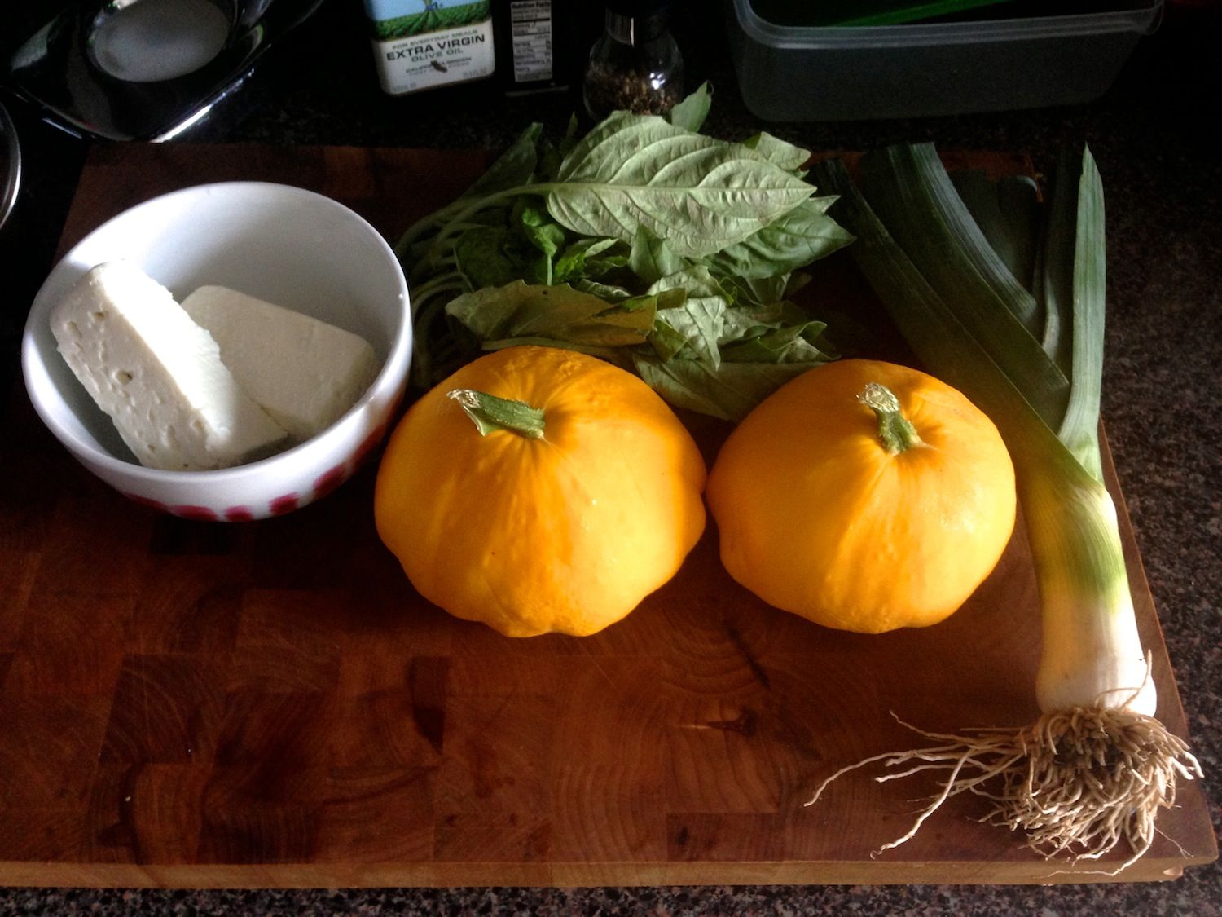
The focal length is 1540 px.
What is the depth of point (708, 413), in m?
0.65
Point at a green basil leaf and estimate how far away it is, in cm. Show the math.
Pixel: (670, 187)
Endpoints: (557, 175), (806, 197)
Size in pixels = √((806 - 557)² + (197 - 175)²) = 250 px
Real size ≈ 10.4 cm
Distance = focal length · real size / size in pixels = 1540 · 10.4 / 250 = 64.1 cm
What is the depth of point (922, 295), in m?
0.67
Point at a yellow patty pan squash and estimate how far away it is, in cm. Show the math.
Pixel: (540, 493)
Endpoints: (374, 495), (701, 488)
Size in pixels = √((701 - 374)² + (495 - 488)²) = 327 px
Real size ≈ 12.3 cm
Distance = focal length · real size / size in pixels = 1540 · 12.3 / 327 = 57.9 cm
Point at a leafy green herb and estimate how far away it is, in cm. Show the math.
Pixel: (630, 258)
Endpoints: (400, 254), (850, 240)
Size in pixels = √((850 - 400)² + (254 - 240)²) = 450 px
Real size ≈ 18.8 cm
Distance = focal length · real size / size in pixels = 1540 · 18.8 / 450 = 64.3 cm
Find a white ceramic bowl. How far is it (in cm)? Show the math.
Pixel: (261, 266)
Endpoints: (59, 435), (389, 249)
Size in pixels = √((389 - 59)² + (435 - 249)²) = 379 px
Real size ≈ 15.6 cm
Distance = focal length · real size / size in pixels = 1540 · 15.6 / 379 = 63.4 cm
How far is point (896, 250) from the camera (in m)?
0.68
